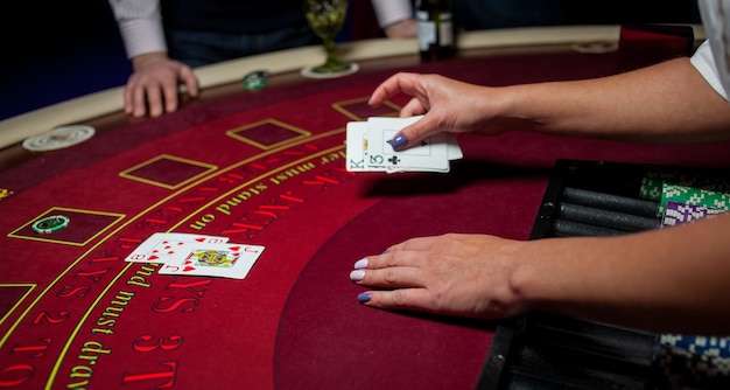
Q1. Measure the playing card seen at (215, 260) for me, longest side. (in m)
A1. 0.088 m

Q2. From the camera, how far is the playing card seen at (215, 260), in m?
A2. 0.900 m

